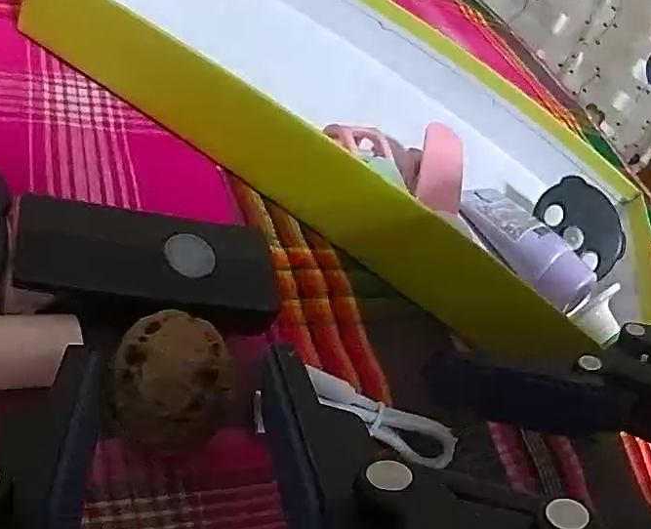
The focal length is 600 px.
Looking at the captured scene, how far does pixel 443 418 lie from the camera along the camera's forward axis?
18.1cm

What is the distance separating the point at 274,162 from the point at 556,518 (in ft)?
0.467

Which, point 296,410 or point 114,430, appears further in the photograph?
point 114,430

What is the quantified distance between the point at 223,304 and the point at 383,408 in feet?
0.178

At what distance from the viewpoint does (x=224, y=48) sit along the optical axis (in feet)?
0.816

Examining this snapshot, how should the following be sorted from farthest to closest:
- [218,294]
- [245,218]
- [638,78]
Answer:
[638,78] → [245,218] → [218,294]

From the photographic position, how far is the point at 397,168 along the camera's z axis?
212 millimetres

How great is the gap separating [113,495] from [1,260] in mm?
57

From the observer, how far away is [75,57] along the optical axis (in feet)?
0.632

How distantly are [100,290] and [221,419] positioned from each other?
1.51 inches

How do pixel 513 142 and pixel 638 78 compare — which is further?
pixel 638 78

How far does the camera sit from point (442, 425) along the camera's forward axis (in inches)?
7.05

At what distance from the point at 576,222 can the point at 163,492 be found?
0.208 metres

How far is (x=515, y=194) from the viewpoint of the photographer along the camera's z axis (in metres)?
0.291

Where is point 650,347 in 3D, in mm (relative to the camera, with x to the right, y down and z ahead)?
(102, 27, 165)

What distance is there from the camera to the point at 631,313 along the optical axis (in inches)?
9.60

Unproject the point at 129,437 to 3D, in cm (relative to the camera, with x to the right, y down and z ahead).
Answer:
(-4.0, 3.8, 12.0)

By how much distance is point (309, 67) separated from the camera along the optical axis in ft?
0.895

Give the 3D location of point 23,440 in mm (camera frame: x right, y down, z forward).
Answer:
(-46, 29, 83)

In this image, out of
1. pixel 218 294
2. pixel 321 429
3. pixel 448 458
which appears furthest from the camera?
pixel 448 458

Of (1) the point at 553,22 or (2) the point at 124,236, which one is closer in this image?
(2) the point at 124,236

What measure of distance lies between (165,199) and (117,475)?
0.089m

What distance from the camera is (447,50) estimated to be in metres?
0.295
